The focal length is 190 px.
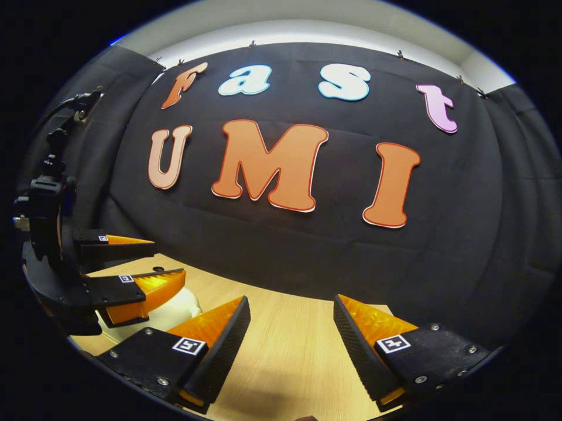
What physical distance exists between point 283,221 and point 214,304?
391 mm

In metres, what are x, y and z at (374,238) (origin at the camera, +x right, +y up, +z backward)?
(0.298, -0.102, -0.550)

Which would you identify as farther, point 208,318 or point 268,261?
point 268,261

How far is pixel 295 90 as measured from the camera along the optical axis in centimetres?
55.2

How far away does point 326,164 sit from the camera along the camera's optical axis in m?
0.545

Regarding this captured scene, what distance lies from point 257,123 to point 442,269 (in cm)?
92.6

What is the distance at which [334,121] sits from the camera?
528 millimetres

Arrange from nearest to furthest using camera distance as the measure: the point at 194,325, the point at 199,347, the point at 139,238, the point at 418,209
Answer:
the point at 199,347
the point at 194,325
the point at 418,209
the point at 139,238

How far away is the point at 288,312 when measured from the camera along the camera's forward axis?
55.3 centimetres

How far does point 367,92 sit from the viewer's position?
484 mm

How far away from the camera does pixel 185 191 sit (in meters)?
0.669

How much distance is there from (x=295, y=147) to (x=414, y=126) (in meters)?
0.422

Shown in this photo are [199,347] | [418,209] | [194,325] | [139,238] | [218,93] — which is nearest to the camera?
[199,347]

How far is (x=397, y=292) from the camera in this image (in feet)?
1.844

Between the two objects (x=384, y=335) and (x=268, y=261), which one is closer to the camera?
(x=384, y=335)

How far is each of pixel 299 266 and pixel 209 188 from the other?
1.451 ft

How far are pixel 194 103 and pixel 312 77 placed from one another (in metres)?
0.523

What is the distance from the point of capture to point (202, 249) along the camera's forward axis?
2.307ft

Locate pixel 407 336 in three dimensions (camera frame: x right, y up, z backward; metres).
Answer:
(0.062, -0.071, -0.057)

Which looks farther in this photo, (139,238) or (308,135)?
(139,238)

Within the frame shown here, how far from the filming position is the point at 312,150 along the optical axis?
550 mm

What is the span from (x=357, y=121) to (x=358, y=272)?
57.3cm

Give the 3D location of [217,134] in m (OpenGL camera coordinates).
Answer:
(-0.236, 0.317, -0.623)
